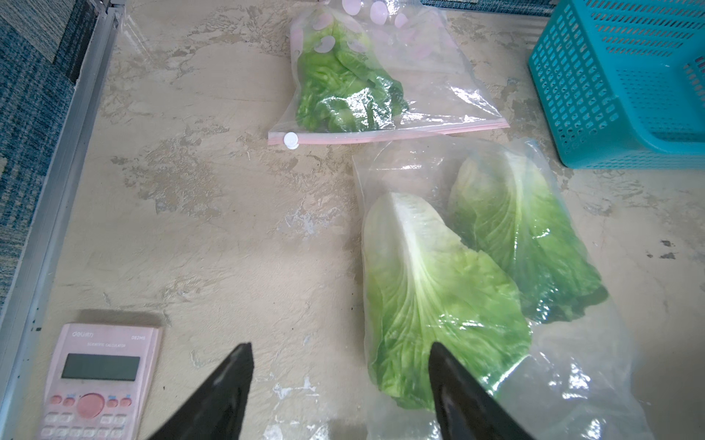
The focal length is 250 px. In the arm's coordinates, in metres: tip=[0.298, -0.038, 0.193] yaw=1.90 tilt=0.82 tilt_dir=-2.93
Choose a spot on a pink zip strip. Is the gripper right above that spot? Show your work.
Pink zip strip: at (382, 135)
Where the gripper would land: (321, 324)
Gap right in the picture ≈ 0.058 m
Gap up in the picture ≈ 0.178 m
Picture right, in the arm's axes = (cos(yaw), sin(yaw)) = (cos(1.90), sin(1.90)) = (-0.323, 0.946)
Picture up, in the arm's axes = (-sin(yaw), cos(yaw)) = (-0.946, -0.323)
Move = gap right * picture right + gap up * picture up = 0.058 * (-0.323, 0.946) + 0.178 * (-0.946, -0.323) = (-0.187, -0.003) m
Target = tip + move = (0.298, -0.038) + (-0.187, -0.003) = (0.111, -0.041) m
Distance to move = sqrt((-0.187)^2 + (-0.003)^2) = 0.187 m
Lined up (within 0.02 m)? 0.187 >= 0.02, so no
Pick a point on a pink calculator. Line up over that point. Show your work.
Pink calculator: at (98, 381)
Where the gripper would land: (321, 324)
Gap right in the picture ≈ -0.193 m
Gap up in the picture ≈ -0.041 m
Picture right, in the arm's axes = (cos(yaw), sin(yaw)) = (cos(1.90), sin(1.90)) = (-0.323, 0.946)
Picture up, in the arm's axes = (-sin(yaw), cos(yaw)) = (-0.946, -0.323)
Move = gap right * picture right + gap up * picture up = -0.193 * (-0.323, 0.946) + (-0.041) * (-0.946, -0.323) = (0.101, -0.169) m
Target = tip + move = (0.298, -0.038) + (0.101, -0.169) = (0.399, -0.207) m
Distance to move = sqrt(0.101^2 + (-0.169)^2) = 0.197 m
Lined up to begin with (within 0.02 m)? 0.197 >= 0.02, so no
